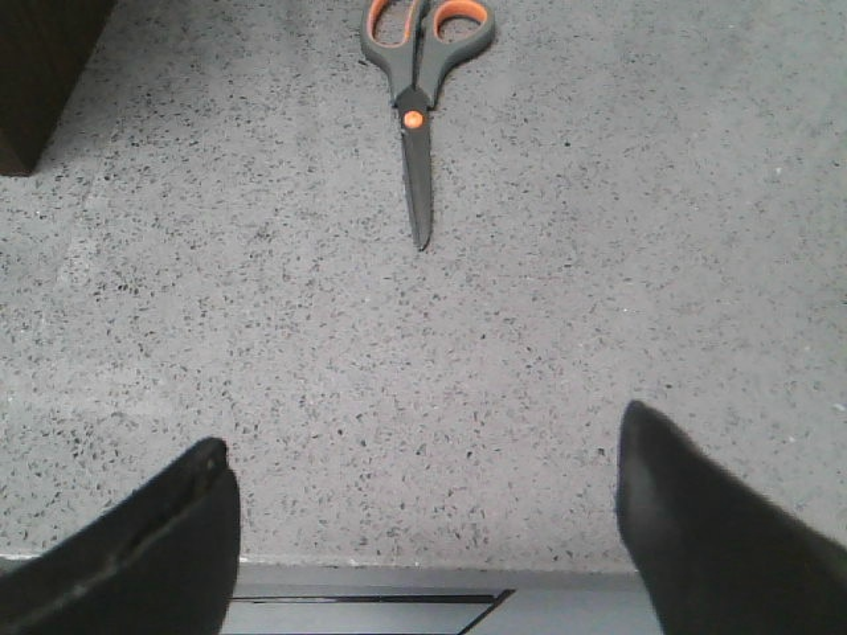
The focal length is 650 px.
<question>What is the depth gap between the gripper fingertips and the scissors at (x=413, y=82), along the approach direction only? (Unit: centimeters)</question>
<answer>around 28.3 cm</answer>
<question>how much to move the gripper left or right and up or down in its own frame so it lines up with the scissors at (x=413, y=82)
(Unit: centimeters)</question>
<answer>left: 0.8 cm; up: 5.8 cm</answer>
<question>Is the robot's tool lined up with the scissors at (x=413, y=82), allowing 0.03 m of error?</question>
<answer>no</answer>
